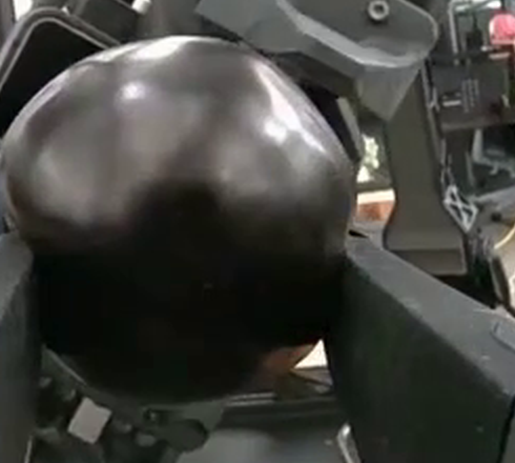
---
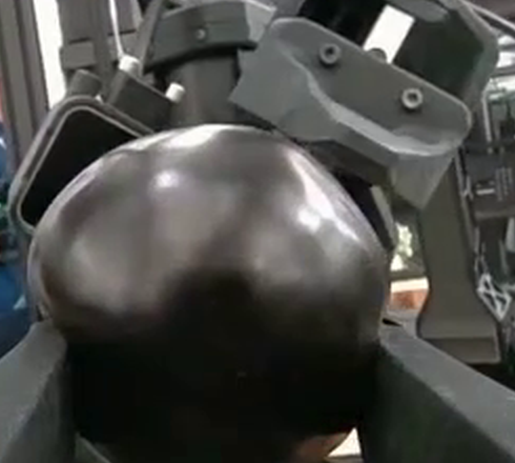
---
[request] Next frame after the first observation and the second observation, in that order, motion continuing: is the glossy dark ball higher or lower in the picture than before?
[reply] lower
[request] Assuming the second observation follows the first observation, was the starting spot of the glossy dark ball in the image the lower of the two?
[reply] no
